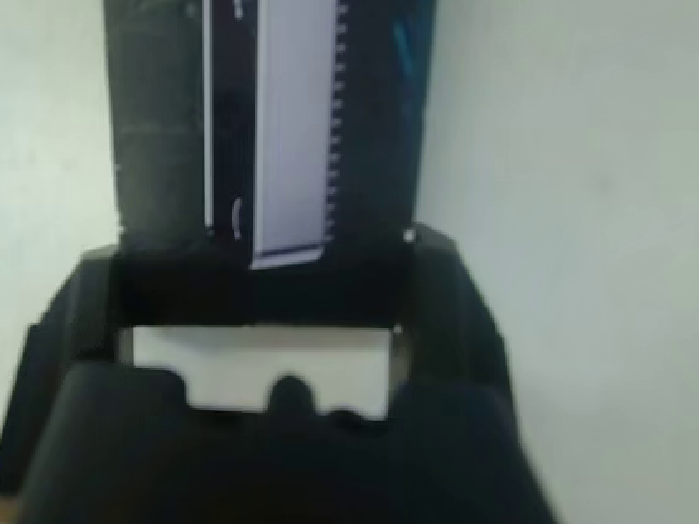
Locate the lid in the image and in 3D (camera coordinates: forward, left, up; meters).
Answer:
(282, 70), at (0.085, 0.012, 0.033)

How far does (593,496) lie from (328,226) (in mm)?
99

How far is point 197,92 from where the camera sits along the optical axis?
85 mm

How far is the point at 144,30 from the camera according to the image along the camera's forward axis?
0.083 metres

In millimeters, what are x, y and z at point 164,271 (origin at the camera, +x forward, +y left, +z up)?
(92, 36, -2)

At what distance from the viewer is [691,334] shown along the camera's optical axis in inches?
5.45

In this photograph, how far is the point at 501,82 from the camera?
139 millimetres

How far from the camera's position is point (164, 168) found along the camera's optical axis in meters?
0.088

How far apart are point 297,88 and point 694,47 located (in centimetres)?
11.5

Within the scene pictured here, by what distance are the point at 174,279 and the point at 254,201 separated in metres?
0.022

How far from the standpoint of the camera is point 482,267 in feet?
0.441

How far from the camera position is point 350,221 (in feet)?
0.310

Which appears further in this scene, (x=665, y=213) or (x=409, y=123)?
(x=665, y=213)

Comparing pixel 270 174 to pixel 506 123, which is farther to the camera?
pixel 506 123

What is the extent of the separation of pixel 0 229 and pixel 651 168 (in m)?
0.171

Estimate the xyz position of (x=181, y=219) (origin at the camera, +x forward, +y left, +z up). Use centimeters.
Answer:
(9.0, 3.2, 0.8)

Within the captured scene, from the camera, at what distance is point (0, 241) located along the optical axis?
0.118 metres

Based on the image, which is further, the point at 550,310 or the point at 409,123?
the point at 550,310
